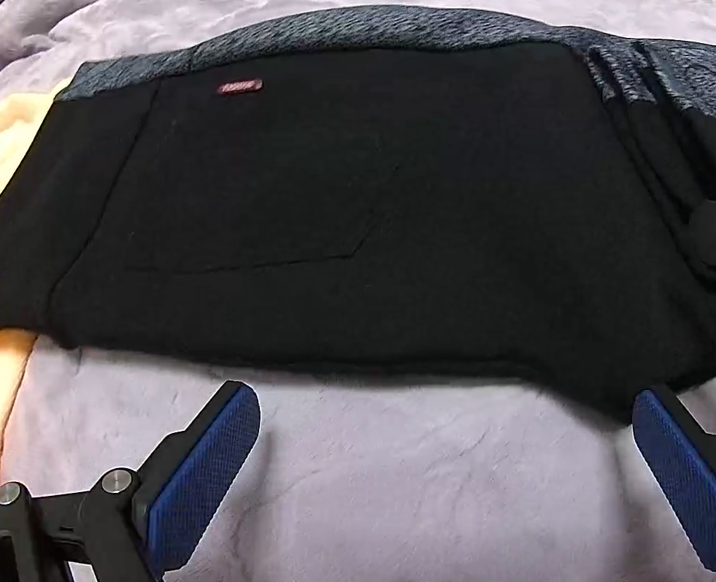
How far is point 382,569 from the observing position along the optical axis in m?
0.112

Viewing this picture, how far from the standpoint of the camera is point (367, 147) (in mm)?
182

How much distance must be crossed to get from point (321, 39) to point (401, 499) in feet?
0.695

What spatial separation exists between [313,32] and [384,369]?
0.574 feet

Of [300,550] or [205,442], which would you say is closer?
[205,442]

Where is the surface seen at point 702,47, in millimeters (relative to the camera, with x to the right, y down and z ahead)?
(201, -146, 181)

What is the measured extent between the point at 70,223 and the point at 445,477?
19.4 centimetres

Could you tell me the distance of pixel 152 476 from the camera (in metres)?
0.078

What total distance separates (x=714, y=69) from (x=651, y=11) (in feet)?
0.436

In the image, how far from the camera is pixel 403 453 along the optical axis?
0.427 feet

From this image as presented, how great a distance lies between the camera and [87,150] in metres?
0.206

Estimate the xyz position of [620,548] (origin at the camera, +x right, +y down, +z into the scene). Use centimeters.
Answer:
(7.4, 8.1, 10.3)

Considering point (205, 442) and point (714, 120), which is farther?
point (714, 120)

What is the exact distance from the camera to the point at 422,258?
6.08 inches

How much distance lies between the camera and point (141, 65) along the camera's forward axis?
0.227 m

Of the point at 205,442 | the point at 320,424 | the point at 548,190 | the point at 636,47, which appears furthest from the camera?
the point at 636,47

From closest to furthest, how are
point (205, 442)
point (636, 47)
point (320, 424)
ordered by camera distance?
point (205, 442)
point (320, 424)
point (636, 47)

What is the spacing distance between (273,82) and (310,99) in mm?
26

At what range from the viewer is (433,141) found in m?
0.180

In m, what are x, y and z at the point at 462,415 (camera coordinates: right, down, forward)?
(0.031, 0.039, 0.134)

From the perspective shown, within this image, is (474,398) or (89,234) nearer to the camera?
(474,398)

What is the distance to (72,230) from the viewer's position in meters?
0.181

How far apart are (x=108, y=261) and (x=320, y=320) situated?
9.9cm
